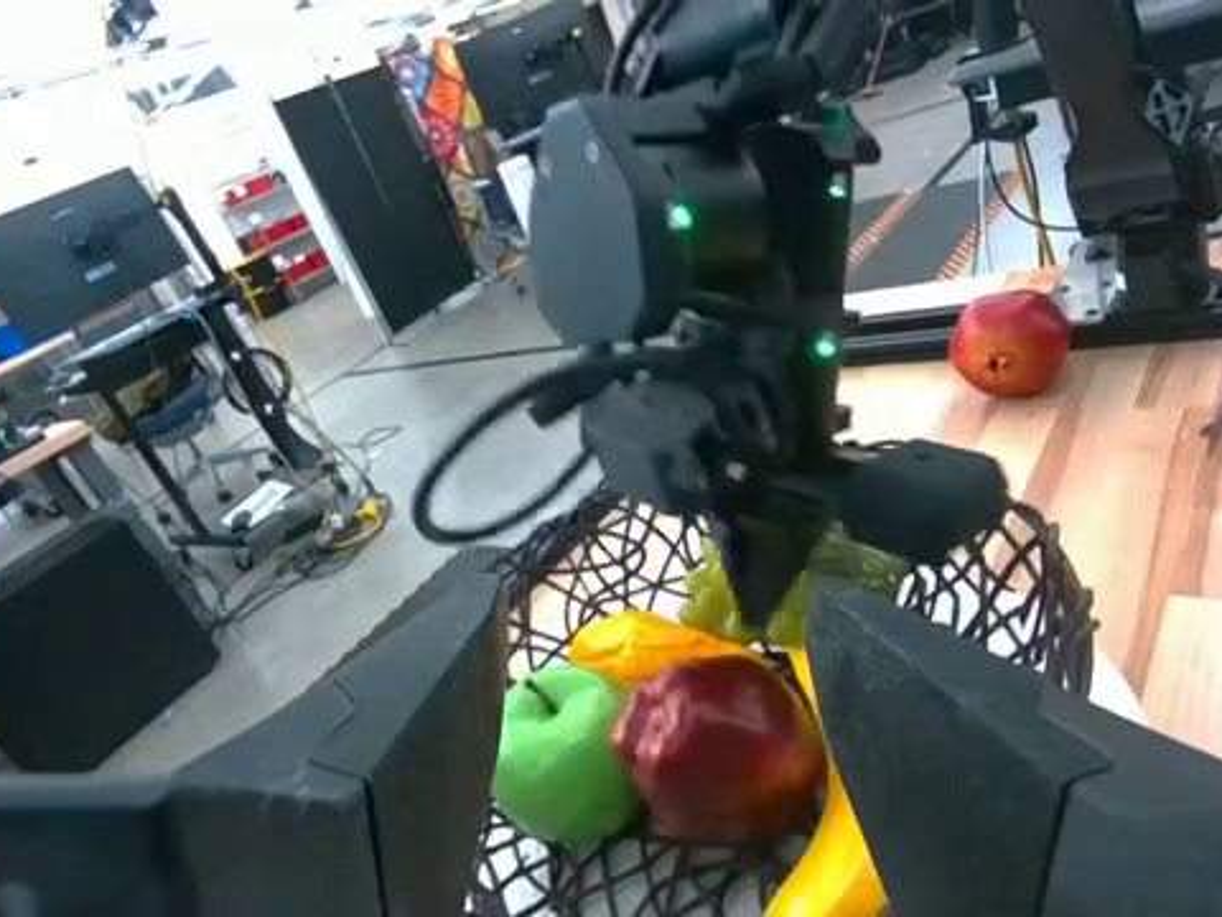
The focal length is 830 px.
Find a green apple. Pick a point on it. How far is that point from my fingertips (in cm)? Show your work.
Where the fingertips would meet: pixel (661, 610), depth ≈ 11.0 cm
Green apple: pixel (563, 790), depth ≈ 37.4 cm
Forward = object depth − fingertip depth = 37.4 − 11.0 = 26.4 cm
Right of the fingertips ≈ -2.0 cm
Down from the fingertips ≈ 12.9 cm
Total distance = √(forward² + right² + down²) = √(26.4² + (-2.0)² + 12.9²) = 29.5 cm
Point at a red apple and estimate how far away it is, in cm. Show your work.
Location: (1011, 334)
Edge pixels: (1009, 291), (1009, 396)
Apparent span = 396 − 291 = 105 px
Actual span ≈ 7.5 cm
Depth = focal length × actual span ÷ apparent span = 830 × 7.5 ÷ 105 = 59.3 cm
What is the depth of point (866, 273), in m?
3.220
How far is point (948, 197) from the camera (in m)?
3.616
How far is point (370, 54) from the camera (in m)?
5.195
